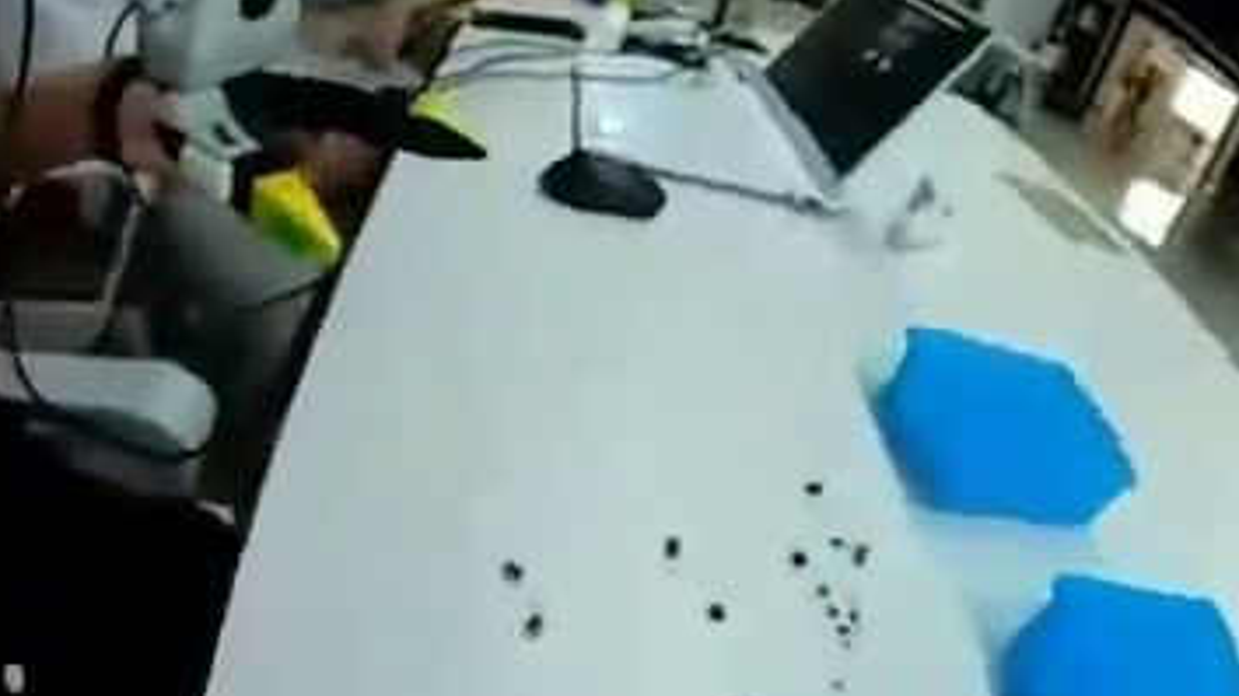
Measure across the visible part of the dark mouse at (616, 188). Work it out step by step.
Physical span ≈ 9.4 cm
Endpoints: (549, 171), (664, 200)
Span in pixels = √((664 − 549)² + (200 − 171)²) = 119 px
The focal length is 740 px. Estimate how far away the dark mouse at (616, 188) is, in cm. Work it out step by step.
Depth = focal length × physical span ÷ span in pixels = 740 × 9.4 ÷ 119 = 58.5 cm
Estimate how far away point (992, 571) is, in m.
0.380
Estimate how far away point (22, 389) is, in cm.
41.3
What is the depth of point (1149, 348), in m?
0.704
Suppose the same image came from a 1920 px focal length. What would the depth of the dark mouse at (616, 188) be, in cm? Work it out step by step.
Depth = focal length × physical span ÷ span in pixels = 1920 × 9.4 ÷ 119 = 151.7 cm
